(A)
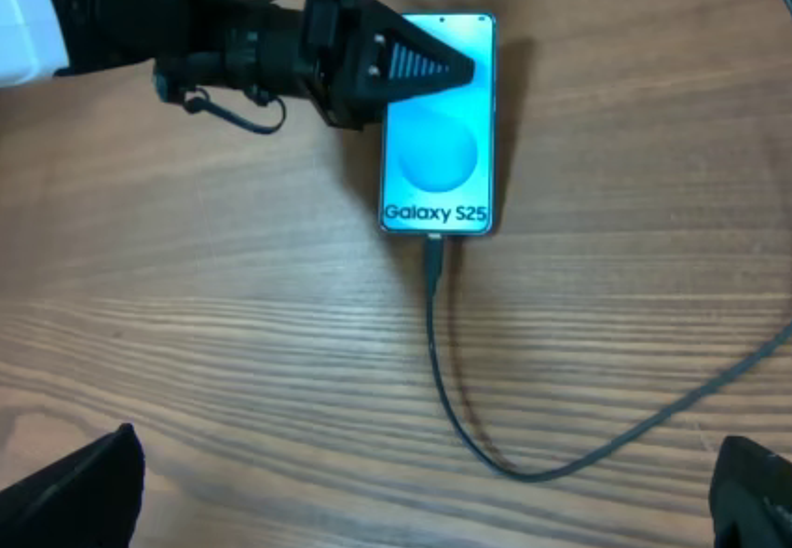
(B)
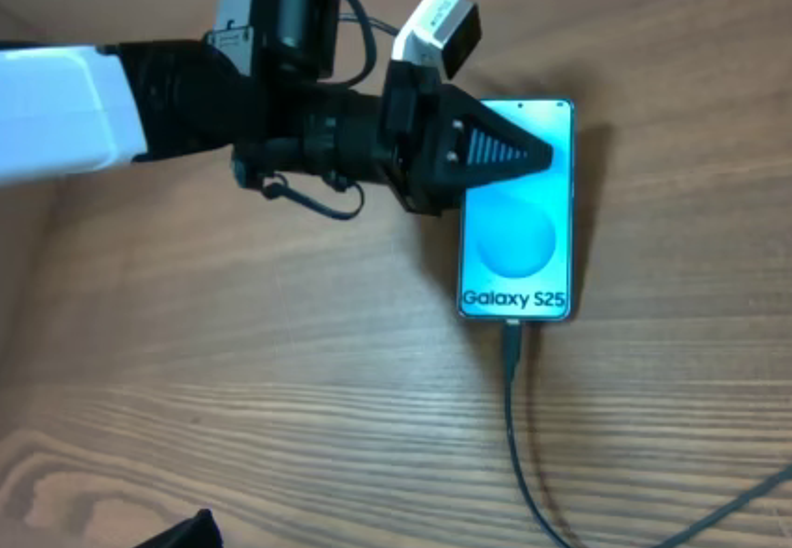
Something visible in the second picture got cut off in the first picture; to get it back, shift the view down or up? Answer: Up.
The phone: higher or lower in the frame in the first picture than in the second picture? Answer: Higher.
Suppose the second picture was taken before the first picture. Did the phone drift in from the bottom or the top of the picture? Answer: The bottom.
